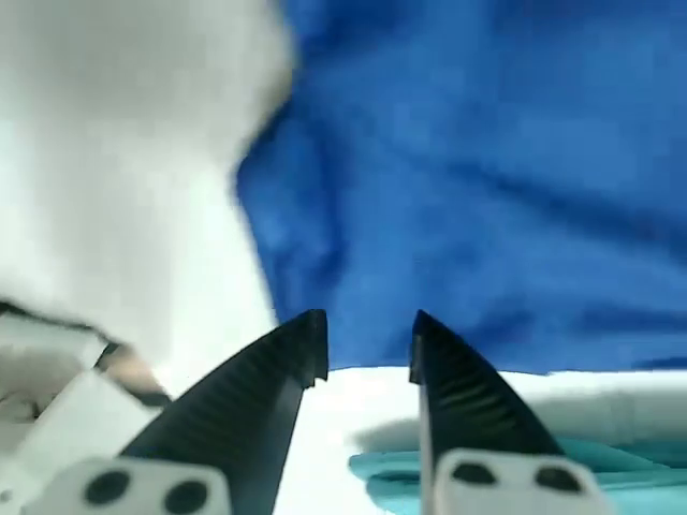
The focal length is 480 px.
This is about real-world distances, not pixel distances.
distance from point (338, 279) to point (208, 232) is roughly 2.1 inches
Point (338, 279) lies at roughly 7.4 inches from the camera.
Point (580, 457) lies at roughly 7.9 inches from the camera.
